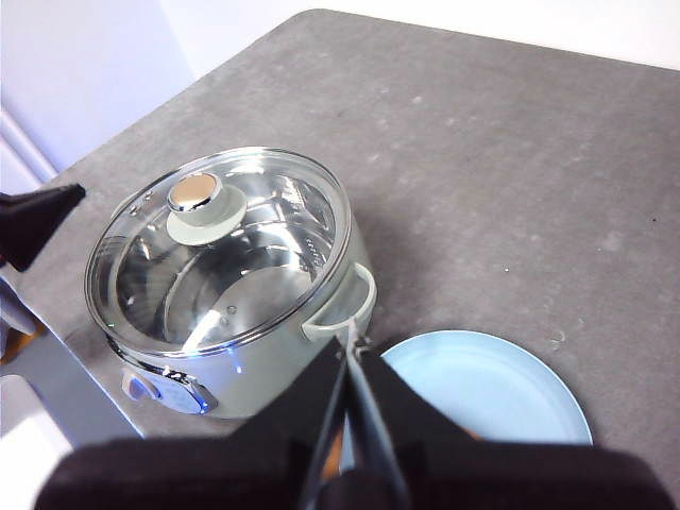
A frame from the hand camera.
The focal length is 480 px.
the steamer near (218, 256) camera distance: 52.8 centimeters
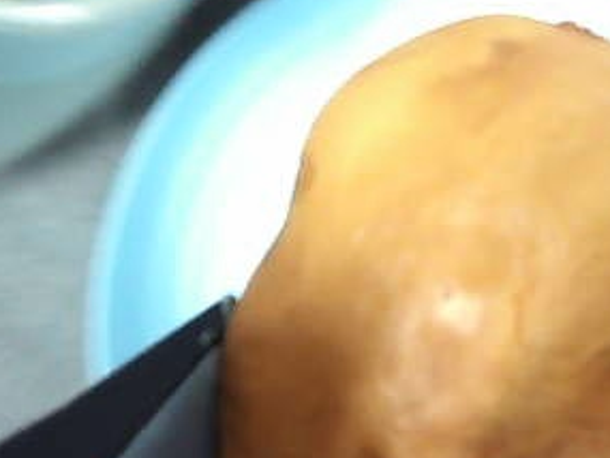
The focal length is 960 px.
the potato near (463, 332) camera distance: 9.2 centimeters
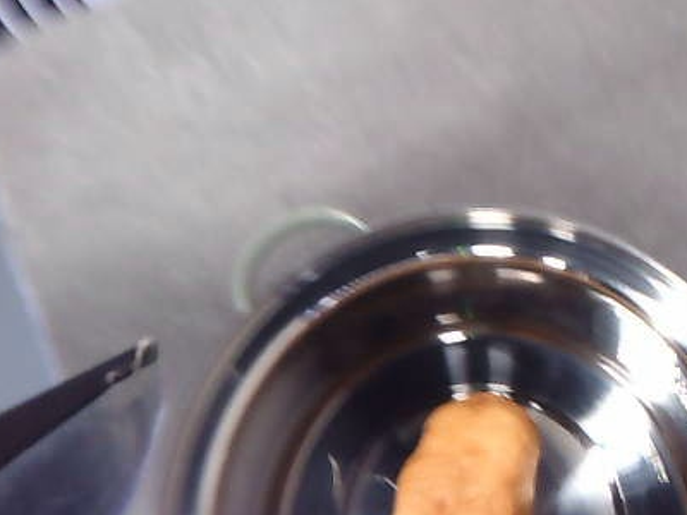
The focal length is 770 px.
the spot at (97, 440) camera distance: 11.1 centimeters
